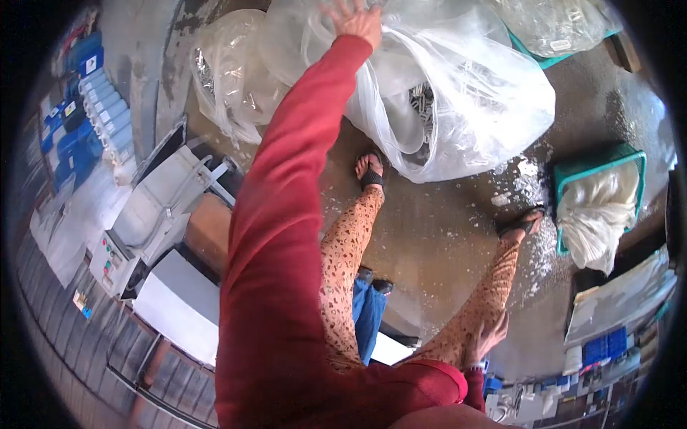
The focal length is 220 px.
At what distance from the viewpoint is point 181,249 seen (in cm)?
106.2

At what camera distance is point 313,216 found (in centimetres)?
17.6

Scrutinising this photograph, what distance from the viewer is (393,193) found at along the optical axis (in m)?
0.820

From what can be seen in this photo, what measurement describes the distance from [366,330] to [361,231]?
0.738 m

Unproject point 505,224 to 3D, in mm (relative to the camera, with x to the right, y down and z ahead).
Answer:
(611, 22, 697)

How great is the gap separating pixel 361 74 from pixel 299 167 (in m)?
0.336

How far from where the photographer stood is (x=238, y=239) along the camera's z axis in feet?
0.509

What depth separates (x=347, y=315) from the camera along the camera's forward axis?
1.523 ft

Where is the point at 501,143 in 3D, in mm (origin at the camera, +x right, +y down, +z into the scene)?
(410, -201, 458)

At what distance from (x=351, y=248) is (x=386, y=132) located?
28.6cm

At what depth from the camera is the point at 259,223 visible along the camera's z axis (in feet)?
0.516

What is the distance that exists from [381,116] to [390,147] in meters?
0.079

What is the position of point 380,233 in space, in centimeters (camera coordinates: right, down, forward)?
(15.1, 6.9, 101.8)

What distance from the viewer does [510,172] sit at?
56.2cm

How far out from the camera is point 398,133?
570mm

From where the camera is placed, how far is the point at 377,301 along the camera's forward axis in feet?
4.041
